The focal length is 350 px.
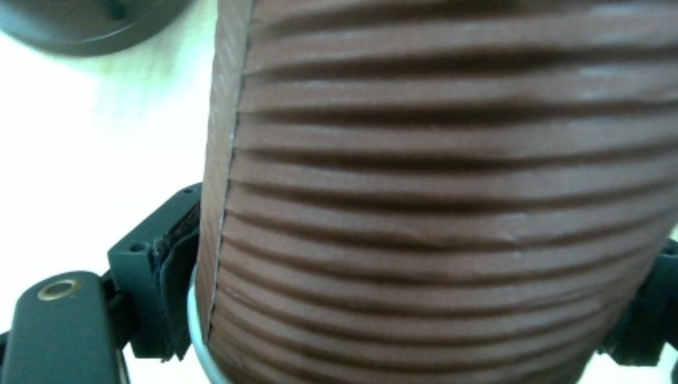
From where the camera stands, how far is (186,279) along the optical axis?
76 millimetres

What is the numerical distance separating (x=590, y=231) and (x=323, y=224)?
0.034 metres

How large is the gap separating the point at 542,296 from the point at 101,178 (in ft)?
0.538

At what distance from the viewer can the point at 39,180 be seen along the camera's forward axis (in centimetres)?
14.5

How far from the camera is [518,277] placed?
44 millimetres

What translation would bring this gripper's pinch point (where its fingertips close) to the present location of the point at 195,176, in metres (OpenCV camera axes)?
(-0.072, -0.013, 0.037)

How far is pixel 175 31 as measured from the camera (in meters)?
0.155

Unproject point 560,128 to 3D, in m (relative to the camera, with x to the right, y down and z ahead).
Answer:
(0.026, -0.007, 0.039)

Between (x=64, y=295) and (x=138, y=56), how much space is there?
0.414ft

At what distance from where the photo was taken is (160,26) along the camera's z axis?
0.152 meters

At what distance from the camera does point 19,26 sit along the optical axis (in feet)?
0.460

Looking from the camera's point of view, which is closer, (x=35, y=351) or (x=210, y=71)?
(x=35, y=351)

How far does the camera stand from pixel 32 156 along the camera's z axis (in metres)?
0.146

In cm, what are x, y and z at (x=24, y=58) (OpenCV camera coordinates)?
(-13.6, -5.8, 14.9)

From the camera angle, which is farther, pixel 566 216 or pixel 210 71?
pixel 210 71

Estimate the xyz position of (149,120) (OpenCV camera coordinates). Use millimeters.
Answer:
(-82, -31, 150)

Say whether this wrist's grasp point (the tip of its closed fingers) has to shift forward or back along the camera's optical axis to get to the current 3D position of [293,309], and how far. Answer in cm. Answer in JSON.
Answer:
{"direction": "back", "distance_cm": 6.2}

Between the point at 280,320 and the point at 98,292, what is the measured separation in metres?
0.037

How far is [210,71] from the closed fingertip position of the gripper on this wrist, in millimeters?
99

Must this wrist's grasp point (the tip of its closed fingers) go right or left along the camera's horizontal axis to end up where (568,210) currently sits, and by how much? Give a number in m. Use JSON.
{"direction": "right", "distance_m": 0.018}

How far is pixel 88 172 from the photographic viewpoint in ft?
0.481

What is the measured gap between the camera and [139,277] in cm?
6.9

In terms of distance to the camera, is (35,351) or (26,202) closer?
(35,351)

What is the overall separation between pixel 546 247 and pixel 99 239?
0.531 ft

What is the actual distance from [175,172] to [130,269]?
0.290ft
